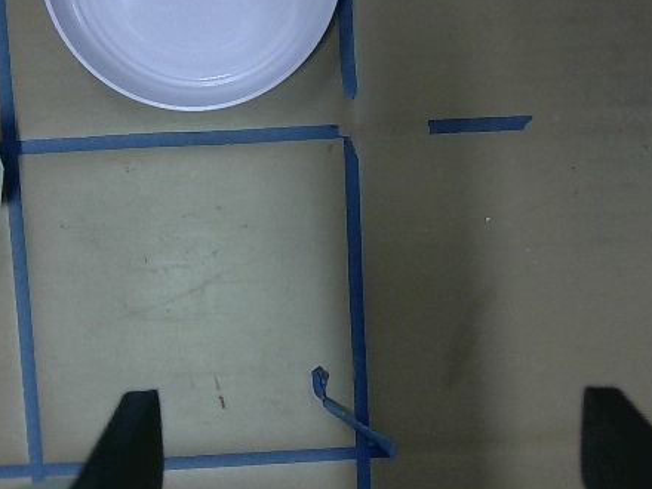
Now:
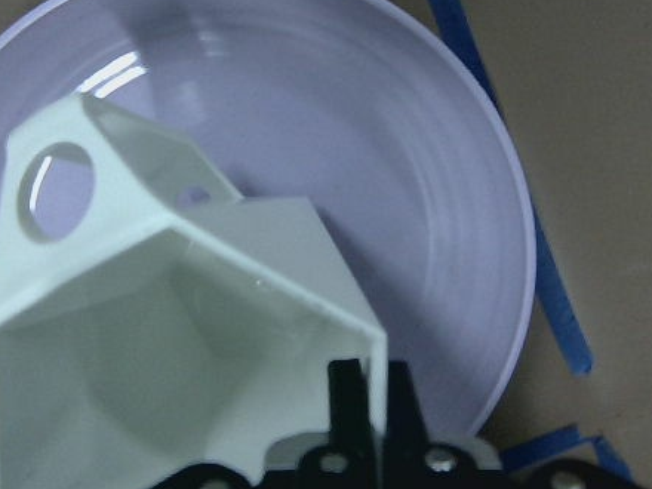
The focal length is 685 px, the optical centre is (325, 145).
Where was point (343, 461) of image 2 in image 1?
on the gripper
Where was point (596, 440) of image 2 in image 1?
[346, 139]
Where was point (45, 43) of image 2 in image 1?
out of view
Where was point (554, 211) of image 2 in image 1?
[361, 5]
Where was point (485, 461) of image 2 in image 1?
on the gripper
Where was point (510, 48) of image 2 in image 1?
out of view
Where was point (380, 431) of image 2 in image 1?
on the gripper
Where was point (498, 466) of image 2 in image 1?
on the gripper
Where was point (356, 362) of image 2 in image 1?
on the gripper
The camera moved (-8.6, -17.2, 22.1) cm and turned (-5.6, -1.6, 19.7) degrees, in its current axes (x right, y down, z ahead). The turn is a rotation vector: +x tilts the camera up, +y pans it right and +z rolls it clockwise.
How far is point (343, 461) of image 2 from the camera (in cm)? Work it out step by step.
Match in image 1: it moves with the camera, so can't triangulate
Estimated depth: about 11.3 cm
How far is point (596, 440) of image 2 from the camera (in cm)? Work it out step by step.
Match in image 1: (346, 139)
Lens distortion: small
Corrected for the turn = (346, 139) rotated by (5.6, 1.6, -19.7) degrees = (350, 63)
Disparity in y = 63 - 440 = -377 px
Pixels from centre = 63 - 145 = -82 px
Depth = (focal length * move down - pixels from centre * move ahead) / disparity = (685 * (-17.2) - (-82) * 22.1) / (-377) = (-11782 - (-1812.2)) / (-377) = -9969.8 / (-377) = 26.4 cm
